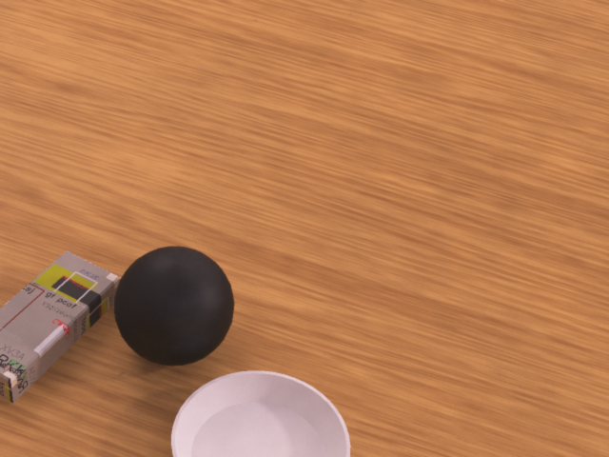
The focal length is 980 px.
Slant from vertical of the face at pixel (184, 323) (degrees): 28
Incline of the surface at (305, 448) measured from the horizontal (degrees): 0
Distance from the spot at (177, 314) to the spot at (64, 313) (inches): 2
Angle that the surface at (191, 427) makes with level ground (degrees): 53
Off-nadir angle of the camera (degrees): 49
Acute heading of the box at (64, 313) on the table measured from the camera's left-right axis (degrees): 62
